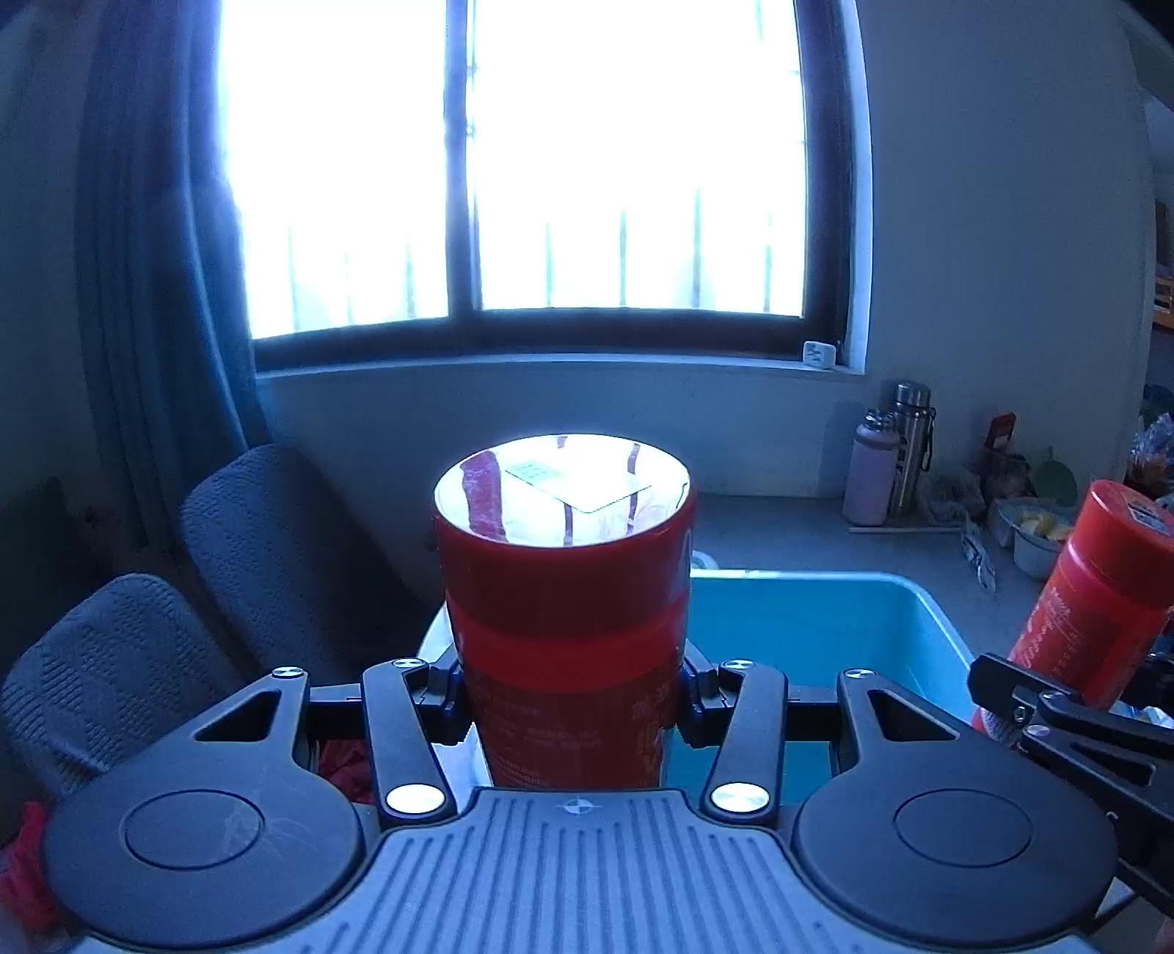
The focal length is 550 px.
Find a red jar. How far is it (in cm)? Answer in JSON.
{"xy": [565, 585], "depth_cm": 8.2}
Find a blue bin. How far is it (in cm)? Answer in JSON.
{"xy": [844, 624], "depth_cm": 39.8}
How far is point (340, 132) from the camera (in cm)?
85.5
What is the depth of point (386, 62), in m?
0.78
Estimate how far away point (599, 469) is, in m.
0.10
